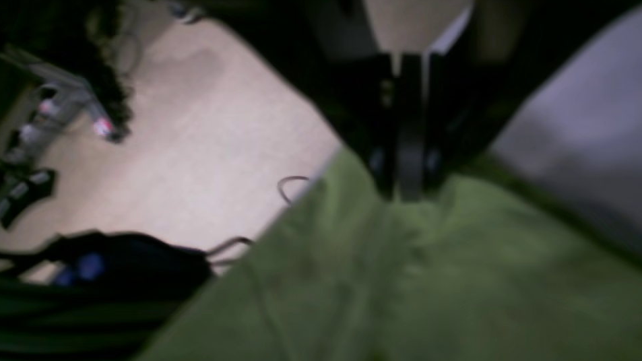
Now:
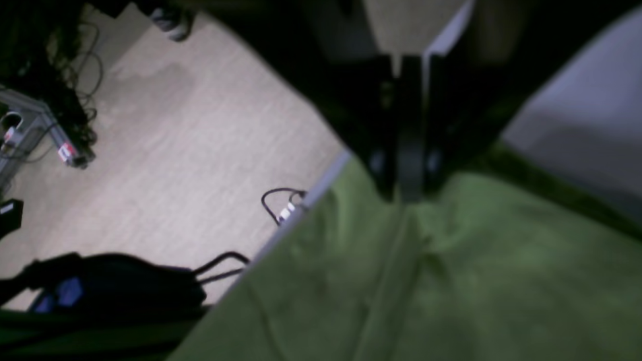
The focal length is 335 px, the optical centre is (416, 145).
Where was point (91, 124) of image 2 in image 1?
[126, 101]
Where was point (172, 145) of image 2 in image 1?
[200, 127]
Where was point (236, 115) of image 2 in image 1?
[261, 103]
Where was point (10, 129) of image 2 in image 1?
[45, 101]
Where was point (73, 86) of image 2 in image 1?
[111, 64]
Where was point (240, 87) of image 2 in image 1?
[265, 75]
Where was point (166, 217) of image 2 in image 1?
[191, 195]
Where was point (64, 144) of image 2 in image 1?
[101, 119]
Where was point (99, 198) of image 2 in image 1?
[130, 172]
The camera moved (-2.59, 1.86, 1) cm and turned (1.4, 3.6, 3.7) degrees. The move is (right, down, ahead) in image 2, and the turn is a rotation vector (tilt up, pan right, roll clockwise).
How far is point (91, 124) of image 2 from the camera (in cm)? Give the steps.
Same point in image 1: (126, 101)
Lens distortion: too large to triangulate
Depth: about 132.6 cm
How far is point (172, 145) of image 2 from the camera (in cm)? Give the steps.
Same point in image 1: (200, 127)
Lens distortion: too large to triangulate
Depth: about 117.5 cm
